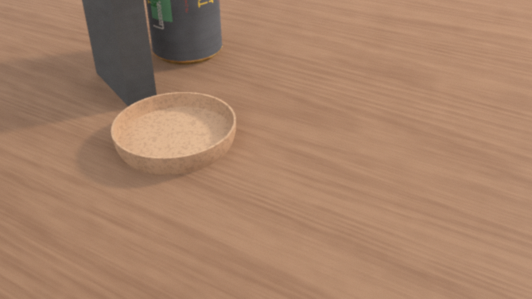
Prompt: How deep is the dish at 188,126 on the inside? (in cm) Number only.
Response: 0.9

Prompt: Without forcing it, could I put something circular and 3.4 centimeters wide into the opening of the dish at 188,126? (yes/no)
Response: Yes.

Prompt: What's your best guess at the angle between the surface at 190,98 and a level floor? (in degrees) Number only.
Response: 86

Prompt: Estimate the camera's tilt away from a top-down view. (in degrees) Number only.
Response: 55

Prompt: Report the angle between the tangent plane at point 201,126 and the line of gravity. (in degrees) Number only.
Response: 90

